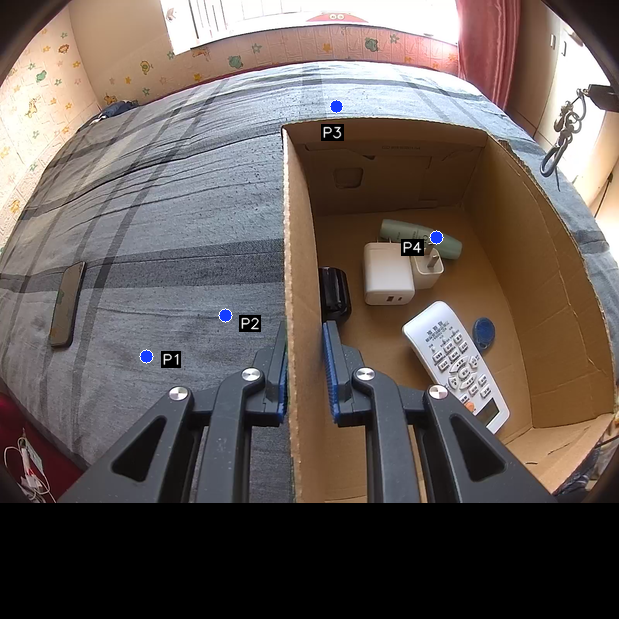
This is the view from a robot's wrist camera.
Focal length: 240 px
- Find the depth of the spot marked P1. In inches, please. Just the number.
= 7.5
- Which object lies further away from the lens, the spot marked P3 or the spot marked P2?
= spot marked P3
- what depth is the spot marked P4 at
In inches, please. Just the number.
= 8.1
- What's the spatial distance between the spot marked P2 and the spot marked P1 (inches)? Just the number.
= 3.9
